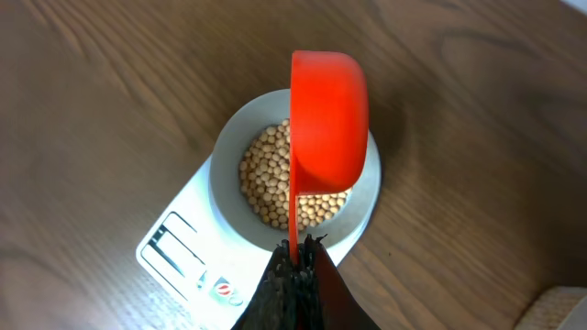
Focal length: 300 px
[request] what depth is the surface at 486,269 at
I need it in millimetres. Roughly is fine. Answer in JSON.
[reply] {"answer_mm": 268}
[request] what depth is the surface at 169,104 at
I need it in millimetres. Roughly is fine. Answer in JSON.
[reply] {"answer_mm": 314}
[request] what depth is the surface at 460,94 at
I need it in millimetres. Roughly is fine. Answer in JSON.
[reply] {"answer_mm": 291}
